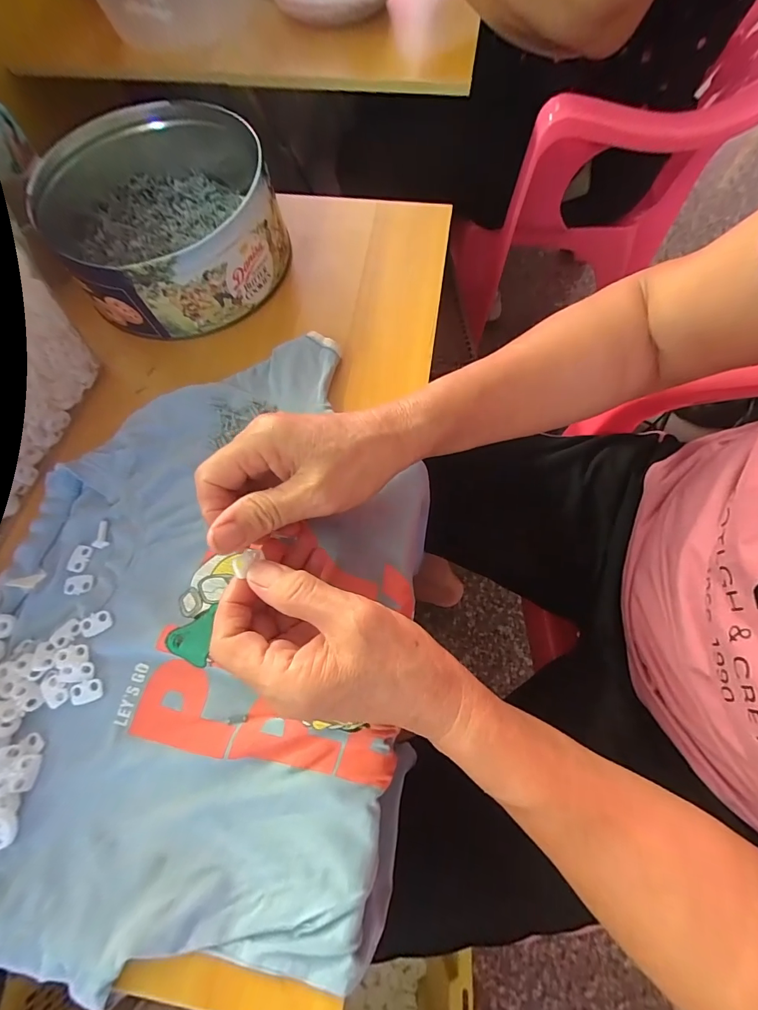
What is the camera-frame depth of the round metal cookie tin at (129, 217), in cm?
36.7
